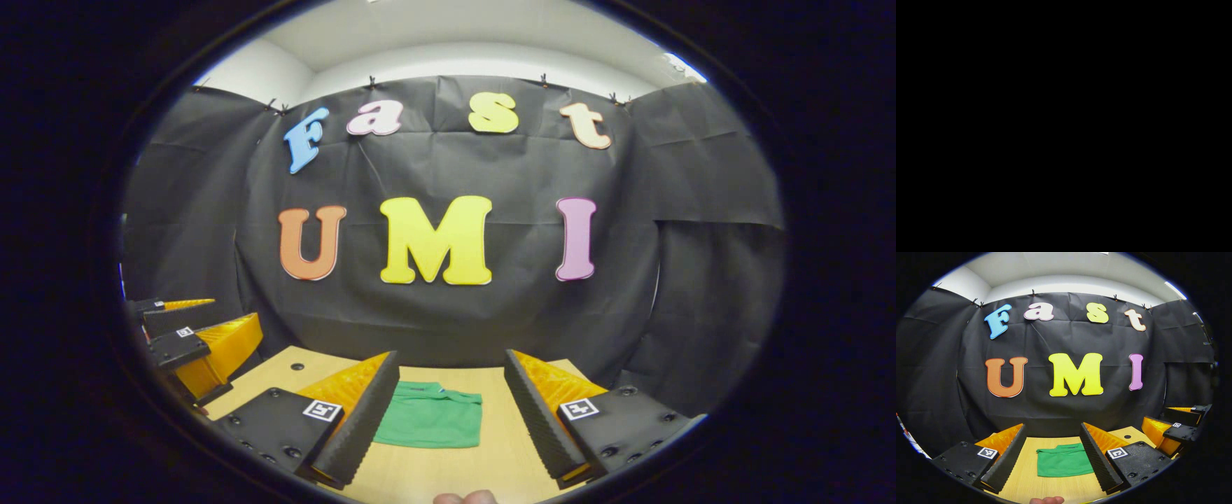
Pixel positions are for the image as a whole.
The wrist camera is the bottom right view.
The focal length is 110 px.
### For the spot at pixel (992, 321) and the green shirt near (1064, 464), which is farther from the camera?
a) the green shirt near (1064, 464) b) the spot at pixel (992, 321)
b)

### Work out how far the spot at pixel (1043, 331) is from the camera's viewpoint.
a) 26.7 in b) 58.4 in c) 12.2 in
a)

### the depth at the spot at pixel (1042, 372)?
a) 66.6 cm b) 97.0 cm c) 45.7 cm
a)

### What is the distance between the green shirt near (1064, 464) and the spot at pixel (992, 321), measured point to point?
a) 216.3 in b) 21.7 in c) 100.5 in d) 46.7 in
d)

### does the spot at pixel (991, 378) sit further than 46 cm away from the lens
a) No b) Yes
b)

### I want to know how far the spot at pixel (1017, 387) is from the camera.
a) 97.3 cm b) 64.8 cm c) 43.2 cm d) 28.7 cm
b)

